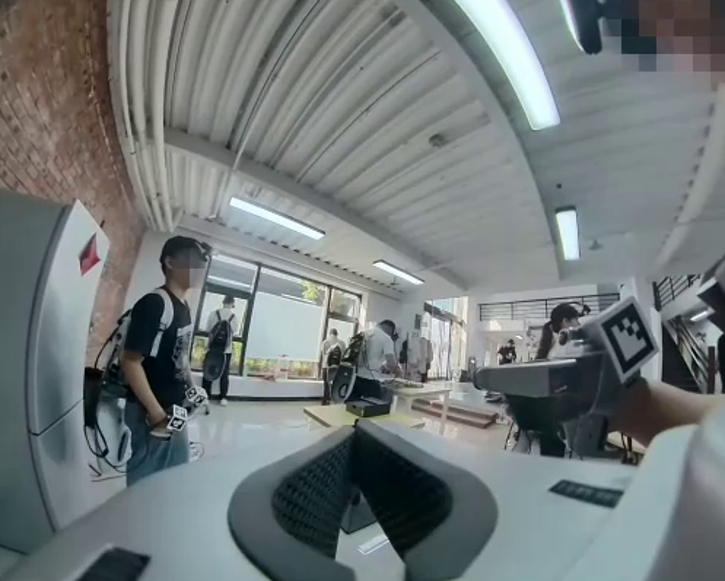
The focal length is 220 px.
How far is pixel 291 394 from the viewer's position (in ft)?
11.96

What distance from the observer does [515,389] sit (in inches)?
6.99

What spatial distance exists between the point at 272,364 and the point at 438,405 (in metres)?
3.49

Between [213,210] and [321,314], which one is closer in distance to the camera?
[213,210]

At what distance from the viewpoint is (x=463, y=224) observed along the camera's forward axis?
2.65 m

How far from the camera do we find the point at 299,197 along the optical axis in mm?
2218

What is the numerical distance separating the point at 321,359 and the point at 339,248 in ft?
7.42

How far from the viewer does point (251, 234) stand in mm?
3509

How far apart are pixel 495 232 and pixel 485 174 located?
1.08 meters

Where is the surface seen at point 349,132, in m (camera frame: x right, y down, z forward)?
(-0.096, -1.314, 1.637)

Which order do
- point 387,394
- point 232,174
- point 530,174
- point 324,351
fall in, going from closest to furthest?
point 530,174
point 232,174
point 387,394
point 324,351

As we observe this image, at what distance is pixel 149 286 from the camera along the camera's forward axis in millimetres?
2419

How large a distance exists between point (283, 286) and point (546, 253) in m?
4.50

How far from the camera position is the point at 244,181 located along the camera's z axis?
2.26 metres

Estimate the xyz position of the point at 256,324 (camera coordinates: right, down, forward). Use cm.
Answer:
(-191.0, 59.0, 364.5)

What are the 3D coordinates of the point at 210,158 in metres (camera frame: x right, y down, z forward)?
(-1.353, -1.246, 1.623)

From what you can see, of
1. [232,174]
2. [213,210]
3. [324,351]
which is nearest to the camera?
[232,174]

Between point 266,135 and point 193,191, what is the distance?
1.52 m

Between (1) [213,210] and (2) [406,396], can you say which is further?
(1) [213,210]

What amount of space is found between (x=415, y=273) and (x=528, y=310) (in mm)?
2644

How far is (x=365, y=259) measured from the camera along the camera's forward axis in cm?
411.7

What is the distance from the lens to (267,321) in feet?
12.45

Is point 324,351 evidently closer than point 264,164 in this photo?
No
